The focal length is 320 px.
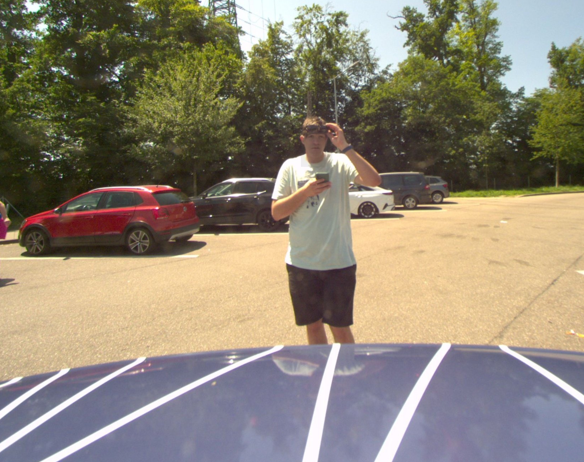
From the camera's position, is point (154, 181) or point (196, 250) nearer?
point (196, 250)

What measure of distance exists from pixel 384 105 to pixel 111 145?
63.7ft

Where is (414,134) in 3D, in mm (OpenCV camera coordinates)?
(10424, -8053, 25296)

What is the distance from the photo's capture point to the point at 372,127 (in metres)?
28.1

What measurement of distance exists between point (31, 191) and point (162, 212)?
18054 millimetres

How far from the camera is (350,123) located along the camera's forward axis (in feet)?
86.1

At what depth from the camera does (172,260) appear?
7.64 meters

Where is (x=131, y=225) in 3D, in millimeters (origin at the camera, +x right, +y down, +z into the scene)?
(-3269, -167, 7445)

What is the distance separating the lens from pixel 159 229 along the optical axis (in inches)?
292

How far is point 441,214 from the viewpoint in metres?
12.7

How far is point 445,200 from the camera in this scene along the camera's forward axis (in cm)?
1620

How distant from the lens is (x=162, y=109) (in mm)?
17071

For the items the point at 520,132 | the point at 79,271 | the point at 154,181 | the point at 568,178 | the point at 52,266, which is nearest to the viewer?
the point at 79,271

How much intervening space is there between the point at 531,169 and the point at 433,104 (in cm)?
1674

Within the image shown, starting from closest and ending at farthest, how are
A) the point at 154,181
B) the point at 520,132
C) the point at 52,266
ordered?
the point at 52,266, the point at 154,181, the point at 520,132

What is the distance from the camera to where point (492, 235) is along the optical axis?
316 inches

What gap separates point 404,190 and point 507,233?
6097 mm

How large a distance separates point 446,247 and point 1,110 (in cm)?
1602

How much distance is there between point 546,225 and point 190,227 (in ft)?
33.3

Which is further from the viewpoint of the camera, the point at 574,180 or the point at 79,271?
the point at 574,180

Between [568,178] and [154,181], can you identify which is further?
[568,178]

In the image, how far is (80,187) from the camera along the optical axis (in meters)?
21.8

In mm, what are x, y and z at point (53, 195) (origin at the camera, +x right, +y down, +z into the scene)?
(-13313, -2183, 20595)
